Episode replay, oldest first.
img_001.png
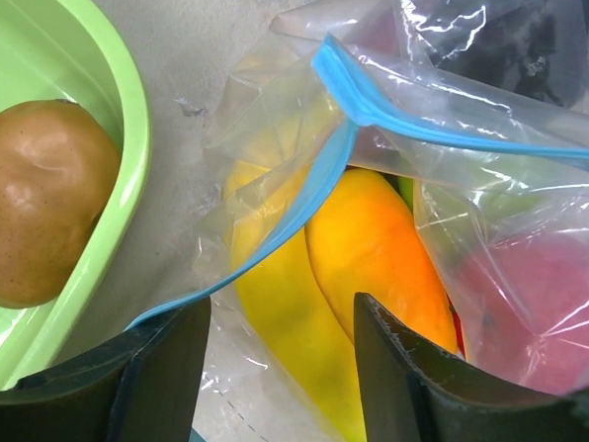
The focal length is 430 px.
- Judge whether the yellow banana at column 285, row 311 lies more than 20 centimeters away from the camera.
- No.
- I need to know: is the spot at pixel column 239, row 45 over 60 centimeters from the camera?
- No.
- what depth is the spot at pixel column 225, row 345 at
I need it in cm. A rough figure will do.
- Roughly 23 centimeters.
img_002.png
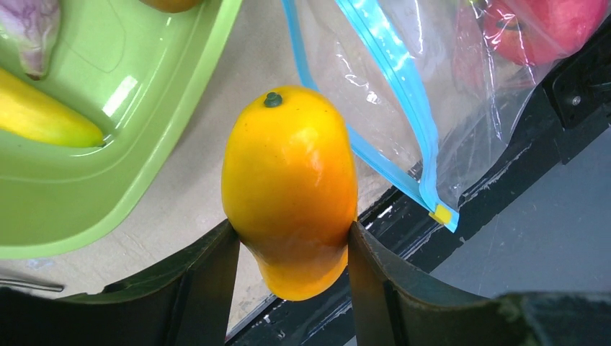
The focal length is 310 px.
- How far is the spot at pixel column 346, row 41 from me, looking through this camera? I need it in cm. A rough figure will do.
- Roughly 25 centimeters.
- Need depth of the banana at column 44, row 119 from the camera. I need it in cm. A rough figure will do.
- Roughly 19 centimeters.
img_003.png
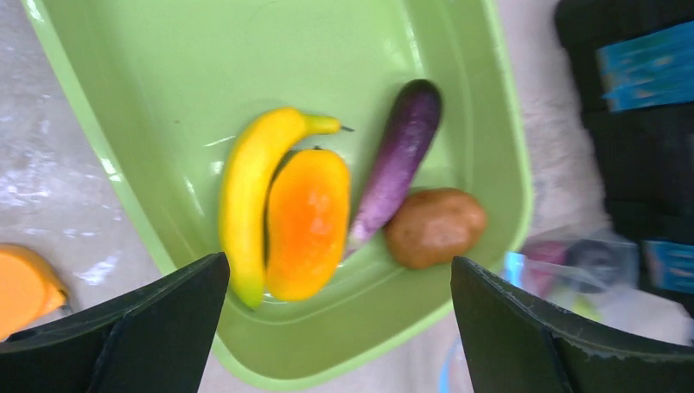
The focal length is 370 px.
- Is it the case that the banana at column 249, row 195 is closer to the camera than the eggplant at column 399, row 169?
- Yes.
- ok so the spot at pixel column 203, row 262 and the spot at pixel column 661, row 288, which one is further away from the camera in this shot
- The spot at pixel column 661, row 288.
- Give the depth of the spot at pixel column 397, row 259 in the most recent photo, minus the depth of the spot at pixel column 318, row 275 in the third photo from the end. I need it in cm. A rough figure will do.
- 14 centimeters.
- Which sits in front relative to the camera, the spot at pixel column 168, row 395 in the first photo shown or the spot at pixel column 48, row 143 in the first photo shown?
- The spot at pixel column 168, row 395 in the first photo shown.
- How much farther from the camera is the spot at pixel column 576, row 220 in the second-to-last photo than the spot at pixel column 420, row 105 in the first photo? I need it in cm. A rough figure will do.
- 24 centimeters.
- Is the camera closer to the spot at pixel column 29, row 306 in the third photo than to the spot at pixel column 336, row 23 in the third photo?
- Yes.
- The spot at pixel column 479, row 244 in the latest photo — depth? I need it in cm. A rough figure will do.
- Roughly 33 centimeters.
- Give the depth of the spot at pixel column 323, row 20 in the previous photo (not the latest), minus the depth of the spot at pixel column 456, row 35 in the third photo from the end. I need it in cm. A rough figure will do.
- 6 centimeters.
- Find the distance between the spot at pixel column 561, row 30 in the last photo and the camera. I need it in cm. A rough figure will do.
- Roughly 40 centimeters.
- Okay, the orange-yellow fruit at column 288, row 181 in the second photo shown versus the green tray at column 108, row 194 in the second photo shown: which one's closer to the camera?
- The orange-yellow fruit.
